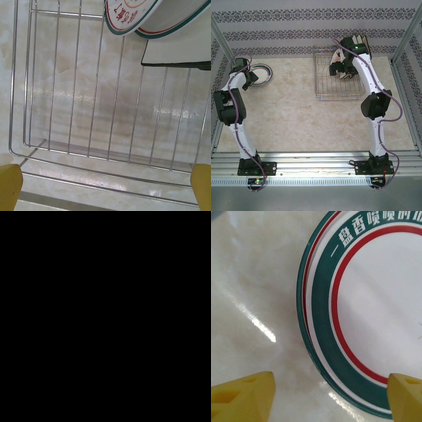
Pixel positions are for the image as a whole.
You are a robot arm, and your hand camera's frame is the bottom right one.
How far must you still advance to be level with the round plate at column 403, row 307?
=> about 90 mm
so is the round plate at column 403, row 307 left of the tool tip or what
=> no
